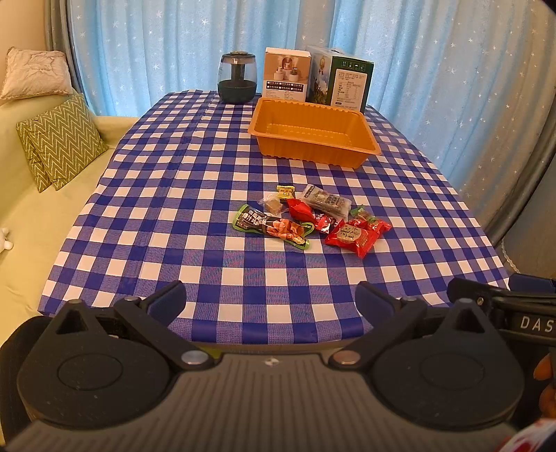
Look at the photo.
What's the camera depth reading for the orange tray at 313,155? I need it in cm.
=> The camera is 52.5 centimetres from the orange tray at 313,155.
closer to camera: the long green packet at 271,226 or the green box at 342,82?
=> The long green packet is nearer the lens.
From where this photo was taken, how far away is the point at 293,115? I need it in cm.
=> About 63.6 centimetres from the camera.
